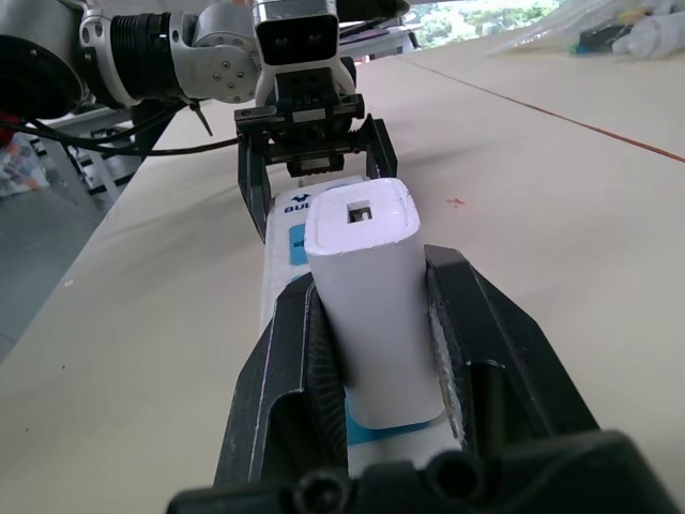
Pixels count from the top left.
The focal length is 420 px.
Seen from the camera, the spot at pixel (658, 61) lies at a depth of 42 cm.
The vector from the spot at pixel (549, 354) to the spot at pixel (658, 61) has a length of 51 cm.
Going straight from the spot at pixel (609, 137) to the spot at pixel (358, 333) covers 31 cm.
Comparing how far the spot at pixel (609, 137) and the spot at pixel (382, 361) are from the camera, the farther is the spot at pixel (609, 137).
